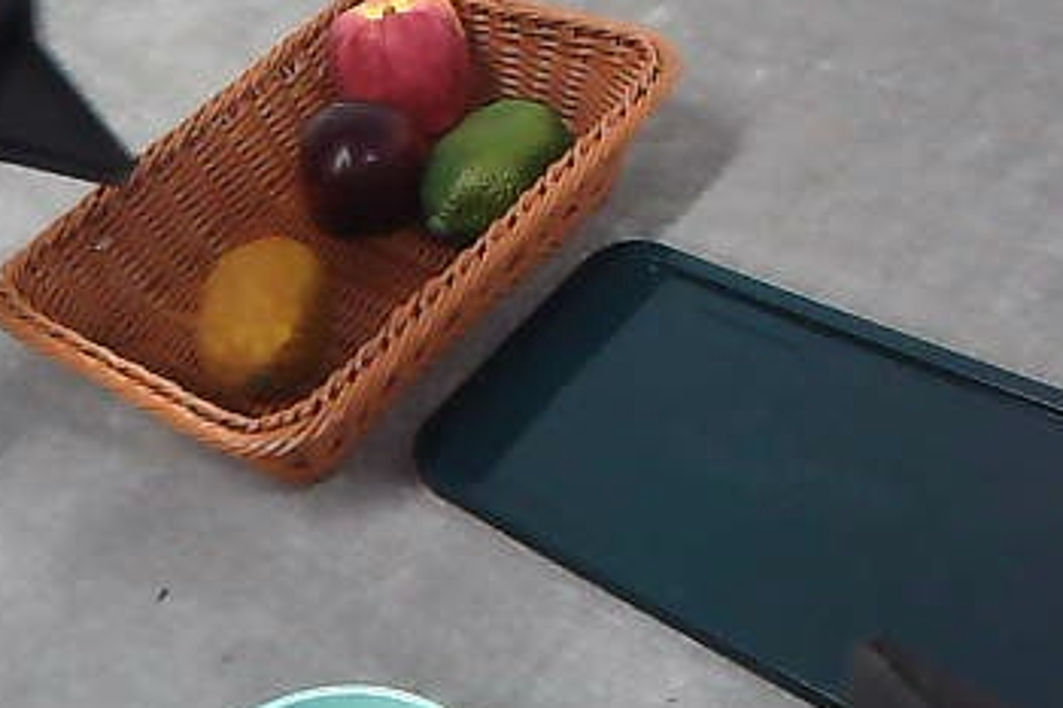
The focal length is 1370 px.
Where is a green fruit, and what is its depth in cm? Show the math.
Location: (496, 165)
Edge pixels: (424, 222), (545, 106)
Apparent span = √((545 − 424)² + (222 − 106)²) = 168 px
True span ≈ 7.4 cm
Depth = focal length × true span ÷ apparent span = 1370 × 7.4 ÷ 168 = 60.3 cm
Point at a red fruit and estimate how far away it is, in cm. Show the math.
Location: (402, 50)
Edge pixels: (340, 92), (470, 42)
Apparent span = √((470 − 340)² + (92 − 42)²) = 139 px
True span ≈ 6.7 cm
Depth = focal length × true span ÷ apparent span = 1370 × 6.7 ÷ 139 = 66.0 cm
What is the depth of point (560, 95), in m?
0.661
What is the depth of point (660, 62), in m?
0.611
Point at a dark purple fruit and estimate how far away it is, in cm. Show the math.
Location: (362, 165)
Edge pixels: (361, 101), (361, 235)
Apparent span = 235 − 101 = 134 px
True span ≈ 6.1 cm
Depth = focal length × true span ÷ apparent span = 1370 × 6.1 ÷ 134 = 62.4 cm
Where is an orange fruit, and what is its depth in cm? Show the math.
Location: (259, 317)
Edge pixels: (198, 319), (329, 319)
Apparent span = 329 − 198 = 131 px
True span ≈ 5.4 cm
Depth = focal length × true span ÷ apparent span = 1370 × 5.4 ÷ 131 = 56.5 cm
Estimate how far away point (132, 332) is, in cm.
63.4
